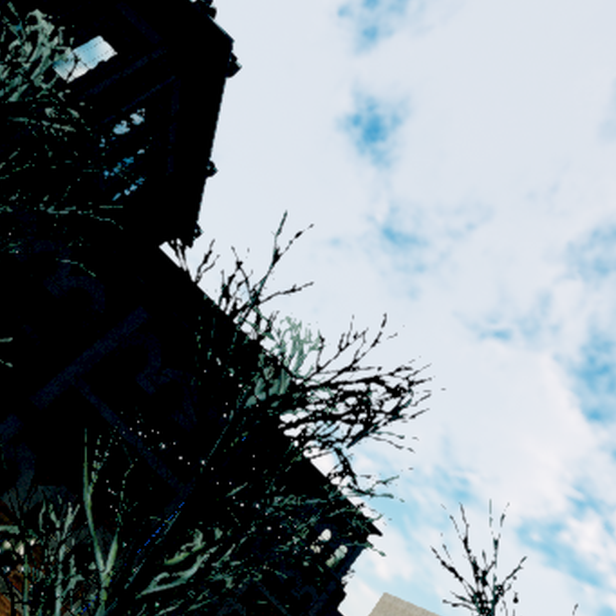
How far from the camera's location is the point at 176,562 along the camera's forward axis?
24.4 feet

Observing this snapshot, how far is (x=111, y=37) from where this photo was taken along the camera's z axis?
1243 centimetres

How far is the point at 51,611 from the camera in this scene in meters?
9.80

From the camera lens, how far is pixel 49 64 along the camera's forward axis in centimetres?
824

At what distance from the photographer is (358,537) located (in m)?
27.6

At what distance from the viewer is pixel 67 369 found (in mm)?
10522

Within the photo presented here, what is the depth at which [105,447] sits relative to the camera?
34.4 ft

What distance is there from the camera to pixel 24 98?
7.83 meters
